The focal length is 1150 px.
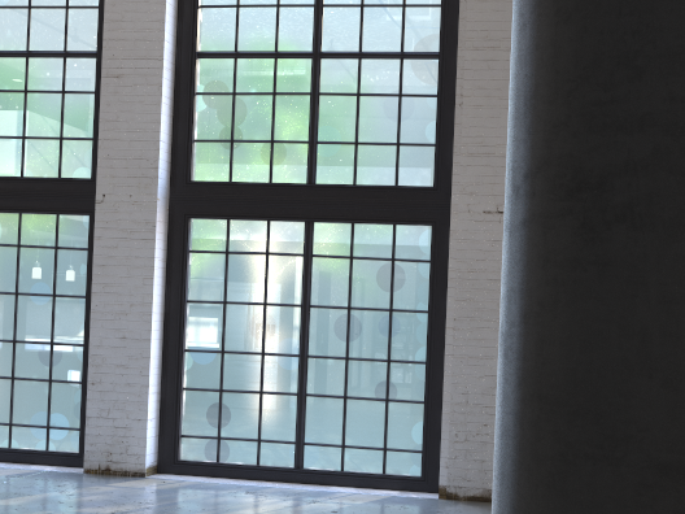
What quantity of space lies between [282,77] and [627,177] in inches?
337

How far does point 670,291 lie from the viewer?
1436 millimetres

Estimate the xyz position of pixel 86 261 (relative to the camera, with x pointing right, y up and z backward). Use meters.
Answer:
(-2.24, -0.04, -10.18)

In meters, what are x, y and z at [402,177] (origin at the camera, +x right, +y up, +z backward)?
(0.50, 0.66, -9.59)

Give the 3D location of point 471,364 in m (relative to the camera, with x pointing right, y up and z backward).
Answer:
(1.03, -0.85, -9.07)

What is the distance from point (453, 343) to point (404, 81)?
88.4 inches

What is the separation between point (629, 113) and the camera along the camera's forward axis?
147 centimetres

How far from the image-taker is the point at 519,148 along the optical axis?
5.36 feet

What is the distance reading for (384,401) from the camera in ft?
31.3

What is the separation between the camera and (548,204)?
155cm

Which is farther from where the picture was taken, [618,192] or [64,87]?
[64,87]

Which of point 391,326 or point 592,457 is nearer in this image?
point 592,457

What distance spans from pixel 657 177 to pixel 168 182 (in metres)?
8.71

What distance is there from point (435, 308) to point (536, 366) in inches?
310

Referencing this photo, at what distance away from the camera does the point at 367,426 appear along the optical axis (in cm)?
955

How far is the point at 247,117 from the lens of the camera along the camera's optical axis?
992 cm

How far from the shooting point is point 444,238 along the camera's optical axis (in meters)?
9.43

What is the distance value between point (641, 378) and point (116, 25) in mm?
8992

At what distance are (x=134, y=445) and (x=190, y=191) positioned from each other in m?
2.20

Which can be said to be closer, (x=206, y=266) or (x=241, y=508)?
(x=241, y=508)

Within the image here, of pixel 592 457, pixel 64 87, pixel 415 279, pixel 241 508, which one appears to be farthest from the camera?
pixel 64 87

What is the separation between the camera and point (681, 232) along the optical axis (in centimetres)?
144

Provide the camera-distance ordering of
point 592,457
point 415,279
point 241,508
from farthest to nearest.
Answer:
point 415,279 → point 241,508 → point 592,457
